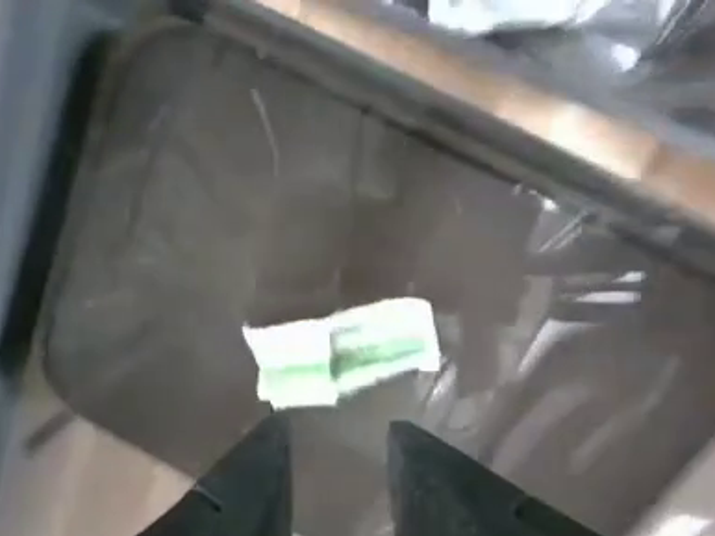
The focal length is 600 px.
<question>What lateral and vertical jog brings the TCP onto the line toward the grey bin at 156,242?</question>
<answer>left: 0.047m, up: 0.024m</answer>
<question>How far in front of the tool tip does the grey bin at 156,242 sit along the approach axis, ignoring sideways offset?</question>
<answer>about 0.069m</answer>
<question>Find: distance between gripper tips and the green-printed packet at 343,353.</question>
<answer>about 0.046m</answer>
